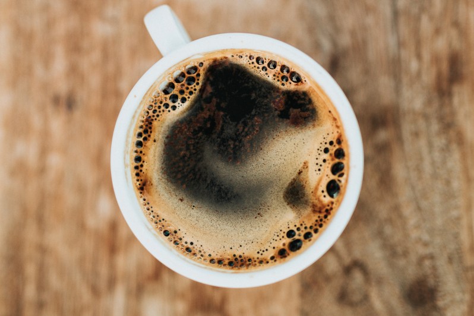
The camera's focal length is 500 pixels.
1. Hey, how wide's the coffee? (Unit: cm) A rough figure will do.
8
2. How wide is the mug handle, for grasping purposes? (Unit: cm) A rough figure will do.
1
3. Guess how far the coffee is from the lens. (Unit: cm) A rough figure will do.
18
4. Is the breadth of the white ceramic mug smaller than 10 cm?
yes
